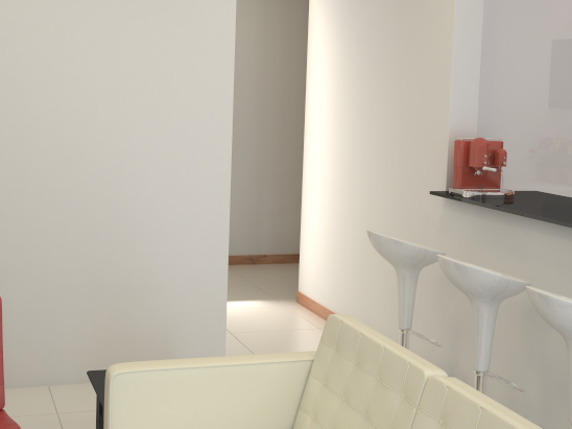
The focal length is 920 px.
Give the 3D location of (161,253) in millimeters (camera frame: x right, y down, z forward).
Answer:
(-752, 232, 5558)

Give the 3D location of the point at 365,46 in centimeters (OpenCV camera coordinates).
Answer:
(56, -119, 653)

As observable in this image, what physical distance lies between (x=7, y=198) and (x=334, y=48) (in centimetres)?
294

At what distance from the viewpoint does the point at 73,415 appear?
497 centimetres

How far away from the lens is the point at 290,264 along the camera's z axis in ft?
31.3

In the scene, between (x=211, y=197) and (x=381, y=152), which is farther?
(x=381, y=152)

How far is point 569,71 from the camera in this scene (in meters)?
5.92

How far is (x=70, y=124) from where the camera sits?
5.26 m

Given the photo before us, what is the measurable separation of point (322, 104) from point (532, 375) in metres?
3.19

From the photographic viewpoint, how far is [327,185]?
23.7ft

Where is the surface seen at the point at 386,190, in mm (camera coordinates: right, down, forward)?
(677, -164, 6258)

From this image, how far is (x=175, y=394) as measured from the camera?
3444 millimetres

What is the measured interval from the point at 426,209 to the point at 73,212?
2.14 m

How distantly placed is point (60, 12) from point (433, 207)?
250 centimetres

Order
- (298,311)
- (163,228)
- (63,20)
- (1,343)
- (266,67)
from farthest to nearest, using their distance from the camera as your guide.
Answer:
1. (266,67)
2. (298,311)
3. (163,228)
4. (63,20)
5. (1,343)

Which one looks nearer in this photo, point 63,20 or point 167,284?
point 63,20

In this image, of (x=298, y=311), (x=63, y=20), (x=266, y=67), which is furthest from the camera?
(x=266, y=67)

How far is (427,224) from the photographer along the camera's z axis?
18.9 ft

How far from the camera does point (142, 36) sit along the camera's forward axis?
17.5ft

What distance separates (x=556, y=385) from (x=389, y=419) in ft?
6.10

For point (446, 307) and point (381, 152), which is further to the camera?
point (381, 152)

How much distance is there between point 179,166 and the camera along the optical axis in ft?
18.1

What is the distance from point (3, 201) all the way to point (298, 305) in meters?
3.17
